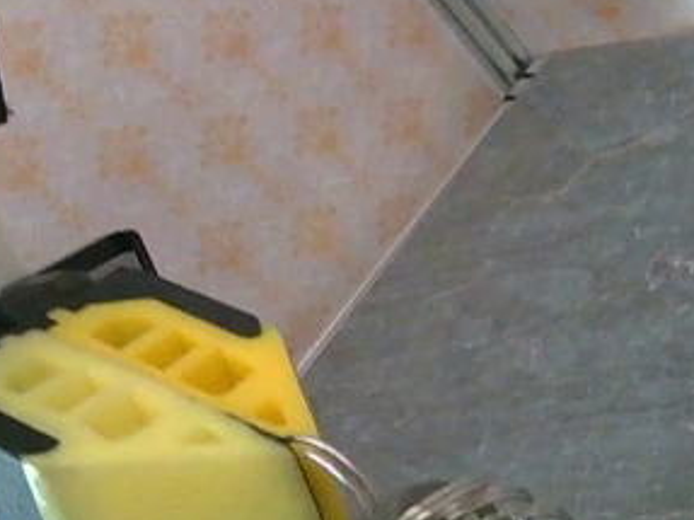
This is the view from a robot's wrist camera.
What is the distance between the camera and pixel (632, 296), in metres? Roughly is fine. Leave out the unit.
0.59
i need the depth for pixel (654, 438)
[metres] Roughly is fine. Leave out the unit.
0.51
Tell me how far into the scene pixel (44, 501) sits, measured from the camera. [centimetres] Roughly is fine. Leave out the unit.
13
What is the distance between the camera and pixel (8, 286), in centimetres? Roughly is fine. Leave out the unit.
19
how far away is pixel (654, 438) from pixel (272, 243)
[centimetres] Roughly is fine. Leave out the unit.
44
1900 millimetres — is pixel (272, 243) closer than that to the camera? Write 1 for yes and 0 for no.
1
